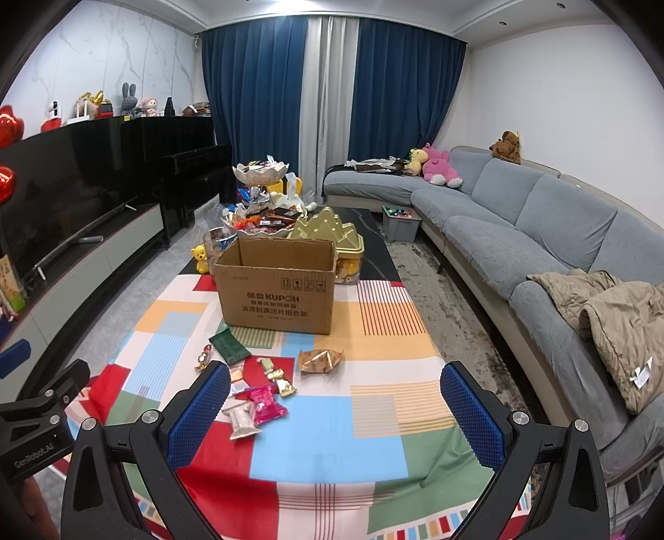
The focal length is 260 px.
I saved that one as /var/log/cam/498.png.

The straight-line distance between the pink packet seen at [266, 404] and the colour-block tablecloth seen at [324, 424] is 96 mm.
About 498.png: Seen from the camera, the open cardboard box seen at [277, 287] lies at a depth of 462 mm.
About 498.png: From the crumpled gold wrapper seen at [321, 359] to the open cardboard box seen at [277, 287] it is 153 mm.
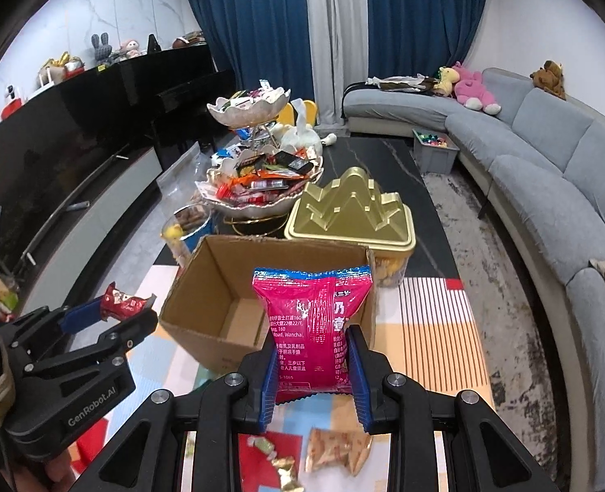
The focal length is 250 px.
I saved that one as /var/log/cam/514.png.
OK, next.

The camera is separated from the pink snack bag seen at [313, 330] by 99 mm.
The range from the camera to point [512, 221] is 807 mm.
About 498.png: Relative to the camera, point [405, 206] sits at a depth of 2091 mm.
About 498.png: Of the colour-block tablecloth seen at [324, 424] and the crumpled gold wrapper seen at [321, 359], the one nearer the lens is the colour-block tablecloth.
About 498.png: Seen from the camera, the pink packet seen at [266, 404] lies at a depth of 356 mm.
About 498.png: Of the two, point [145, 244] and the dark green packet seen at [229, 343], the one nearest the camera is the dark green packet seen at [229, 343].
